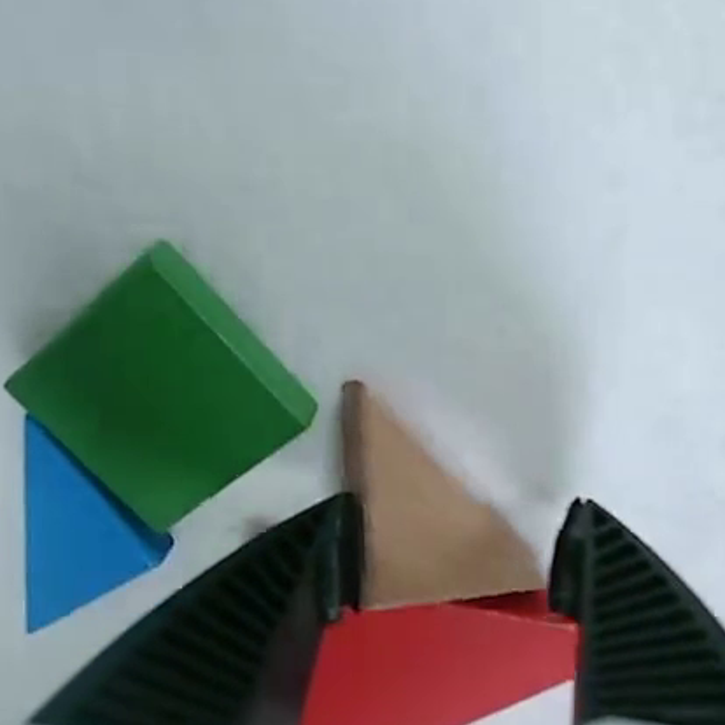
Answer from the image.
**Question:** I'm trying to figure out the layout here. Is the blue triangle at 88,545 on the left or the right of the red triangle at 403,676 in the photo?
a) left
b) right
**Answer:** a

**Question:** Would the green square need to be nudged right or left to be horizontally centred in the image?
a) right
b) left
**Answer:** a

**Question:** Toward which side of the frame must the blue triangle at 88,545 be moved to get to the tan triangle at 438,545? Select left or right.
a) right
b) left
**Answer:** a

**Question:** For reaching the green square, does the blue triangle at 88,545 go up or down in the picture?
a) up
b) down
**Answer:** a

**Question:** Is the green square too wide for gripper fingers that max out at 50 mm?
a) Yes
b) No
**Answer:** b

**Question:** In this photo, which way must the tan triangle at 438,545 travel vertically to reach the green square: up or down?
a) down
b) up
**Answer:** b

